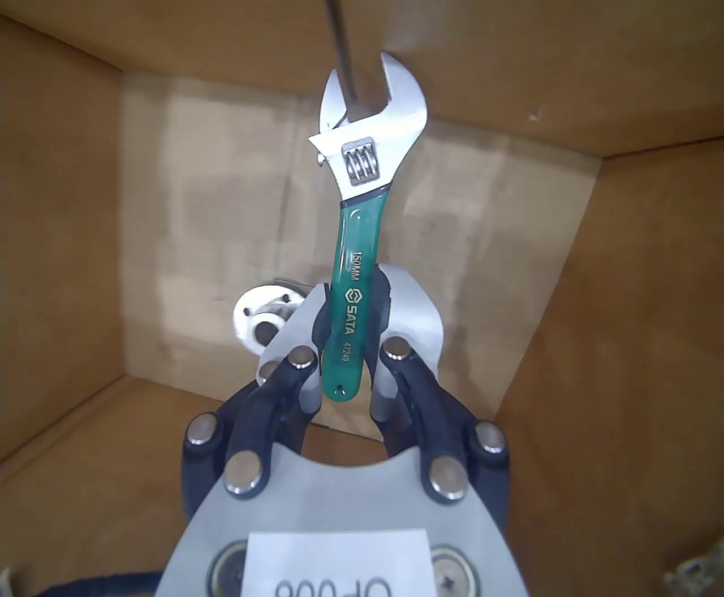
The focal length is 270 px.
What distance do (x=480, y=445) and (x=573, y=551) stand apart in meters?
0.10

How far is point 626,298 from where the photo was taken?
108mm

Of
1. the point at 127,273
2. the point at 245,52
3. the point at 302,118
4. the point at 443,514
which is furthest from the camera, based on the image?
the point at 127,273

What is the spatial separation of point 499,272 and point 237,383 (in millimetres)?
199

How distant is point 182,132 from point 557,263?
0.789 feet

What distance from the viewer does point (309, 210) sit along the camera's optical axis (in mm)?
167

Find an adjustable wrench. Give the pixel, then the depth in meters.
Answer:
(362, 168), 0.108 meters

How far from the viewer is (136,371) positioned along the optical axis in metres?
0.21

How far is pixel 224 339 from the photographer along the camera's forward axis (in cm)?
19.7

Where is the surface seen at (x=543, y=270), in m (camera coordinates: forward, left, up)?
(0.158, -0.116, 0.013)

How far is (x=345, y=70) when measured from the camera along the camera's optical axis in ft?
0.38

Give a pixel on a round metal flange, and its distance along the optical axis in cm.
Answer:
(262, 319), 16.7 cm

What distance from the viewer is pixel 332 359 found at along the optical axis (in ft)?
0.43

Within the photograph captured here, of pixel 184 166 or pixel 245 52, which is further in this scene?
pixel 184 166

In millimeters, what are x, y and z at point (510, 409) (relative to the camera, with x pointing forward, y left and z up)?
(176, -107, -79)

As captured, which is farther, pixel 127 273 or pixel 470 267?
pixel 127 273

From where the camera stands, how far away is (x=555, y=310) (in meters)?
0.15

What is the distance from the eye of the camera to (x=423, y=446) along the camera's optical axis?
6.4 cm

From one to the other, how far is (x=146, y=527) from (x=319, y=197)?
19.5 cm
